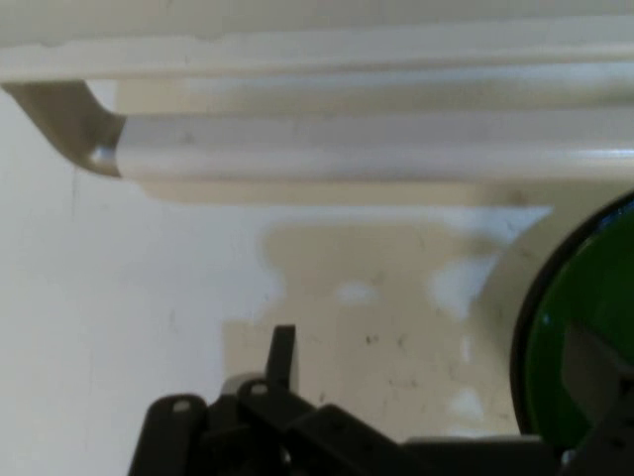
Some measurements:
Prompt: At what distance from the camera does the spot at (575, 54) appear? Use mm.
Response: 134

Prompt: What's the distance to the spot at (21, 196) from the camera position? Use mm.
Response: 344

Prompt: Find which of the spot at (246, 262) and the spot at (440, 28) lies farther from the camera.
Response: spot at (246, 262)

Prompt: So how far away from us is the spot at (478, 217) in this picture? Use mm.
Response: 292

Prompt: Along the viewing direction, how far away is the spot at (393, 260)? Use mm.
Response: 302

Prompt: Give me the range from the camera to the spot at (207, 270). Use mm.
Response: 323

